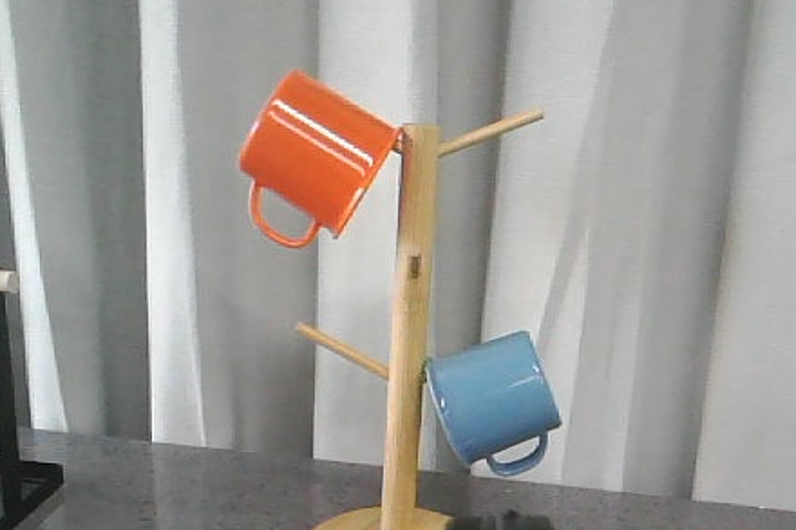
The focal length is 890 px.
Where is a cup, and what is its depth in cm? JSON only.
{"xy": [491, 391], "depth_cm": 52.9}
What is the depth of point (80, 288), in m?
0.720
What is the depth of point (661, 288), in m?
0.682
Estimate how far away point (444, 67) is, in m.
0.629
